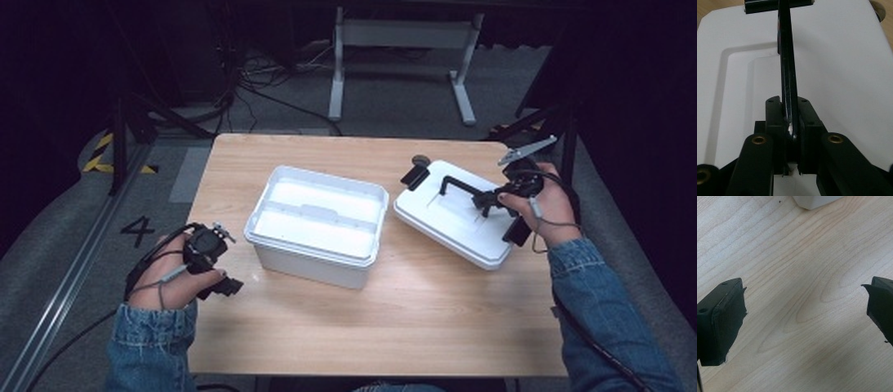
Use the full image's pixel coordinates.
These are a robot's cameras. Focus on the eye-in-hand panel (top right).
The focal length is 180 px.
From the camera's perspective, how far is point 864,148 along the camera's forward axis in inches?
5.08

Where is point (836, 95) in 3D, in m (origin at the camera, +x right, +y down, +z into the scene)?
(0.036, -0.002, 0.165)

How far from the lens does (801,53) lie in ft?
0.615

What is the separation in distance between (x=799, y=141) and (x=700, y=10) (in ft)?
1.071

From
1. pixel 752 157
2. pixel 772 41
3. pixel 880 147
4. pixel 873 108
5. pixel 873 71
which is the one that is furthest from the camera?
pixel 772 41

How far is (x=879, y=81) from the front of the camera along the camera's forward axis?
6.57 inches

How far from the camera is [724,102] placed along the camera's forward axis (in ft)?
0.575

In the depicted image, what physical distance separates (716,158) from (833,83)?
4.96 inches

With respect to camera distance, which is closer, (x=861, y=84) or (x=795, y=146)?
(x=795, y=146)

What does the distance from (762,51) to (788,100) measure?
12.9 cm

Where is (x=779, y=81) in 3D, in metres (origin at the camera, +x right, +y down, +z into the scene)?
(-0.016, -0.017, 0.176)

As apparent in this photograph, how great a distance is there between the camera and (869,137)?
0.438 ft

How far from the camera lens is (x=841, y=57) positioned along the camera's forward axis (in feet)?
0.598

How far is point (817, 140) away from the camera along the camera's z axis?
7.8 centimetres

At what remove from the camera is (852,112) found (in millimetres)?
151

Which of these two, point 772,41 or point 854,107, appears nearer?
point 854,107

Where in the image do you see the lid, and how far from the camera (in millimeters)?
(844, 82), 171 millimeters

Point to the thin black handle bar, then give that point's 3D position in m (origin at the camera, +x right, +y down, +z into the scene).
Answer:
(786,69), at (-0.005, -0.015, 0.093)
